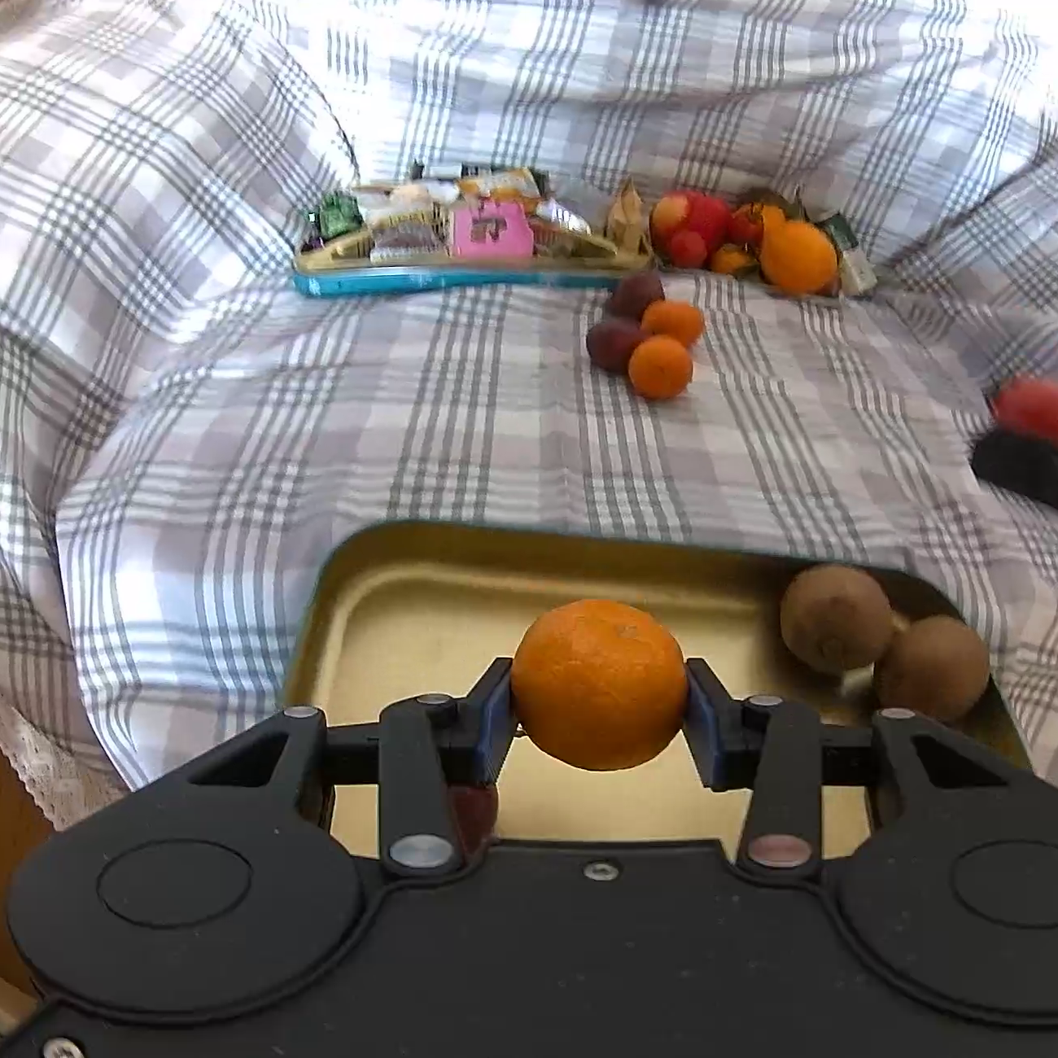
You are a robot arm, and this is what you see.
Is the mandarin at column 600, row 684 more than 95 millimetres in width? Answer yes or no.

No.

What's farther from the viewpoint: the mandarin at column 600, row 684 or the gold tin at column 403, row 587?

The gold tin.

